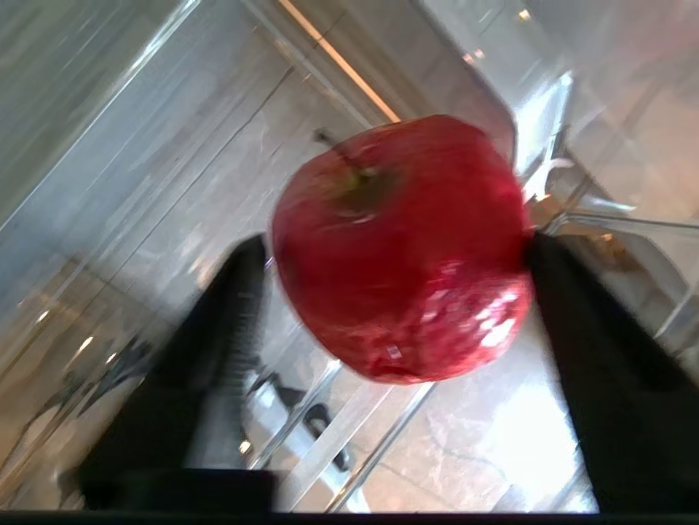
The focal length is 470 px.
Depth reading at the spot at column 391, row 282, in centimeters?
10 centimeters.
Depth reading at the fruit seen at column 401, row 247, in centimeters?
10 centimeters.
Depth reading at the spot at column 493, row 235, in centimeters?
11 centimeters.
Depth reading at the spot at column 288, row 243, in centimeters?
12 centimeters.
